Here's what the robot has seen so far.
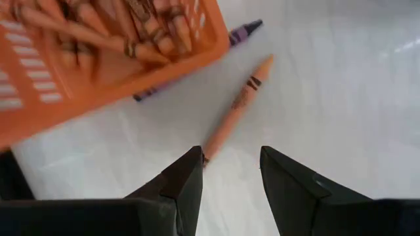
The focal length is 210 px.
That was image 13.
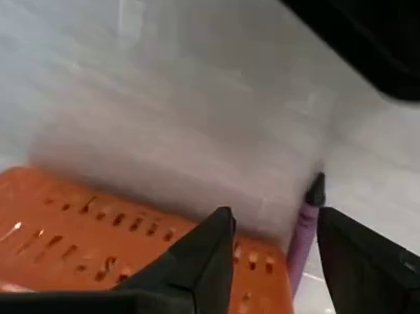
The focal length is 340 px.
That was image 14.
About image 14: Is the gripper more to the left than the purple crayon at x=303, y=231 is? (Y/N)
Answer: Y
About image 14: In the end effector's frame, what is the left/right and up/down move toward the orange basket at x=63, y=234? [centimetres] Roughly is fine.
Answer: left by 8 / down by 2
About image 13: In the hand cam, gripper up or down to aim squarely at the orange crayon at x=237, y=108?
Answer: up
